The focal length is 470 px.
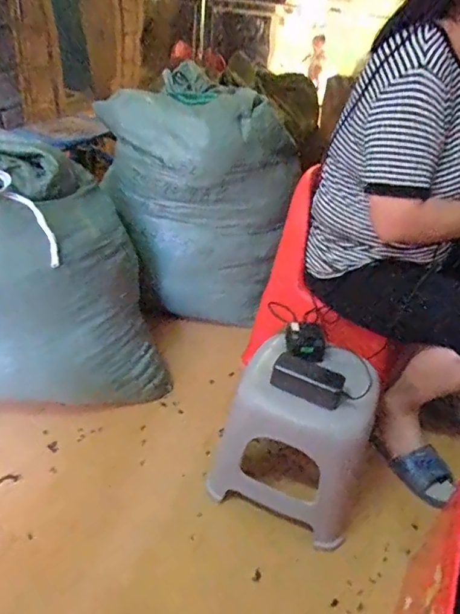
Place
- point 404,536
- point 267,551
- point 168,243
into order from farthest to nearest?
point 168,243 → point 404,536 → point 267,551

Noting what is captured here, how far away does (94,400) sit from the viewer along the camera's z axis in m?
1.212

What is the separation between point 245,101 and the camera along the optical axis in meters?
1.359

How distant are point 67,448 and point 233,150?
2.902ft

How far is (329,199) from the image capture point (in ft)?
3.578

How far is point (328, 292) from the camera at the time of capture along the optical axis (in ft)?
3.822

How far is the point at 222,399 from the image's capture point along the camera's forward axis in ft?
4.482

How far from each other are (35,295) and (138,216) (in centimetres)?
48.1

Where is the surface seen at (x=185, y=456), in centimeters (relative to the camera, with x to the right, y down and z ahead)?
(-10.9, 36.2, 114.3)

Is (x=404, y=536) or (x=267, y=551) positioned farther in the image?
(x=404, y=536)

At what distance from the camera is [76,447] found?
3.776 feet

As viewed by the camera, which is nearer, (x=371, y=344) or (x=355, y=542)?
(x=355, y=542)

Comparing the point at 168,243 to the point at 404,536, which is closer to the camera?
the point at 404,536

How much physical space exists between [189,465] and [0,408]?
51.8 centimetres

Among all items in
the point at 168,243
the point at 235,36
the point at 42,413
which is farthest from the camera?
the point at 235,36

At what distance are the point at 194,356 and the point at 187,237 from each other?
362mm

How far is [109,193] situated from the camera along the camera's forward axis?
4.790ft

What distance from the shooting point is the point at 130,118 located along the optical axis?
1327 mm

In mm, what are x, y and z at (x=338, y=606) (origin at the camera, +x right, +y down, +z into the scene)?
(206, 568, 894)

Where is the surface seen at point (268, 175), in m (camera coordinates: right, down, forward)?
(0.115, -0.389, 1.397)

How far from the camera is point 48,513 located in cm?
101.0

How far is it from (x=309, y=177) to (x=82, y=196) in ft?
1.992

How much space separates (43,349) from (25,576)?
1.503 ft
